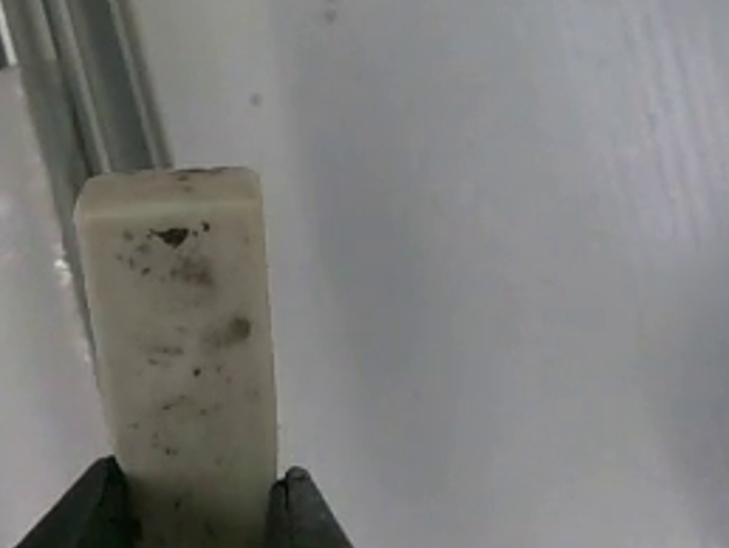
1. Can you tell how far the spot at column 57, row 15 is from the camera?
40.4 cm
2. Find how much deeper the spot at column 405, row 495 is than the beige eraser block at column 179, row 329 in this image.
20.2 cm
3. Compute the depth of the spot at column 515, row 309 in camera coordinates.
29.4 cm
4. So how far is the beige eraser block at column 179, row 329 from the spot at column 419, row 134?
18.9 cm
